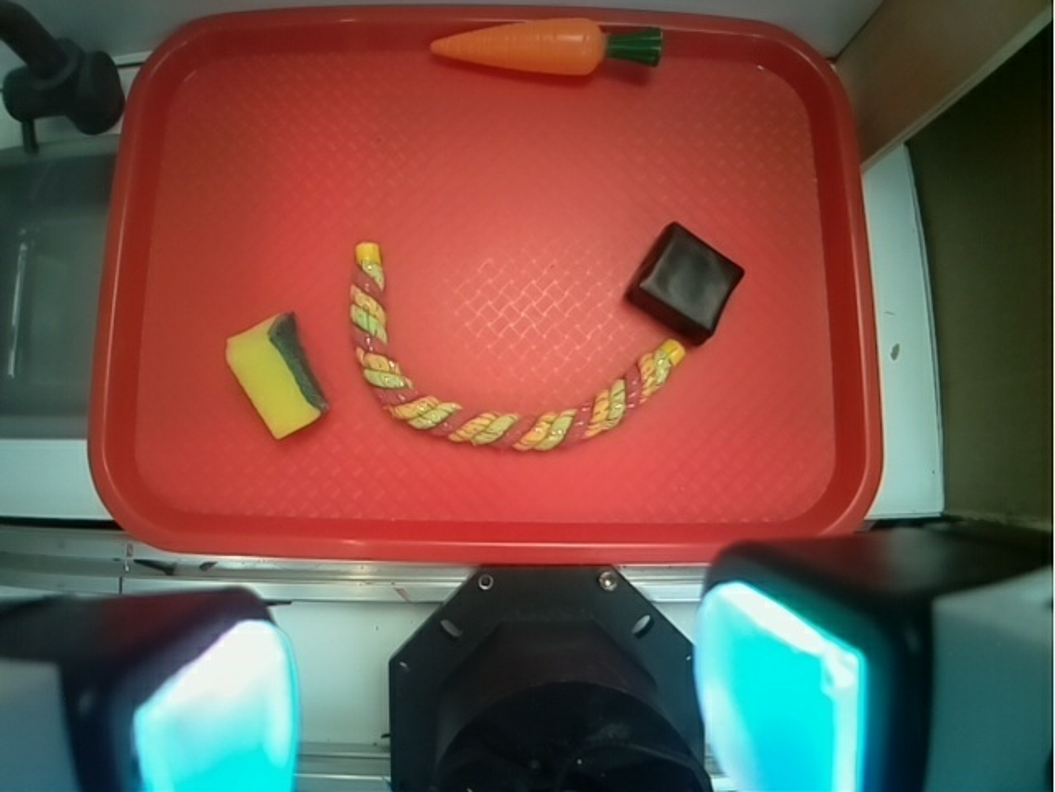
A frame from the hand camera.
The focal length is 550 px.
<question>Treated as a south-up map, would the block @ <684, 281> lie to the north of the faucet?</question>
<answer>Yes</answer>
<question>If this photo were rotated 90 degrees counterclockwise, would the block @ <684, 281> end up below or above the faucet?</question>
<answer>Above</answer>
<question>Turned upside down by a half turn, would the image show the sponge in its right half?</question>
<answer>Yes</answer>
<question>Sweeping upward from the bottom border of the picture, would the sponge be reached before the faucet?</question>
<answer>Yes</answer>
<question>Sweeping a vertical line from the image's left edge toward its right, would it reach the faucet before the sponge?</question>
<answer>Yes</answer>
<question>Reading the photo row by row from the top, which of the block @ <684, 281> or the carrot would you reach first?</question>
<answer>The carrot</answer>
